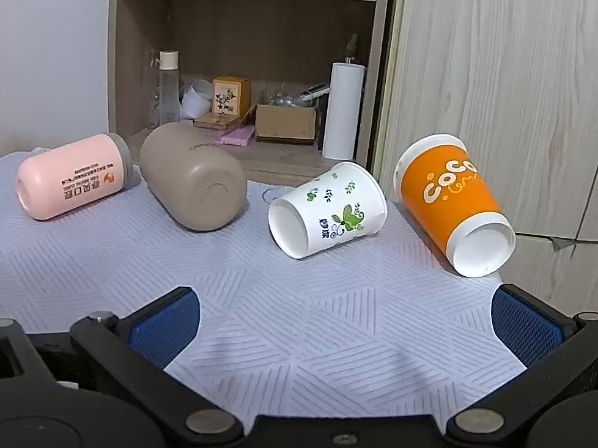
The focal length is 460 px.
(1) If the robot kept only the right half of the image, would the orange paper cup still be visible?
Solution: yes
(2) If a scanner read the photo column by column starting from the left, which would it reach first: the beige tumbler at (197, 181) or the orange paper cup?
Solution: the beige tumbler
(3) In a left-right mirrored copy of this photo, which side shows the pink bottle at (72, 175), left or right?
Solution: right
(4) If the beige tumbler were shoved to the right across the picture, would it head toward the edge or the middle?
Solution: the middle
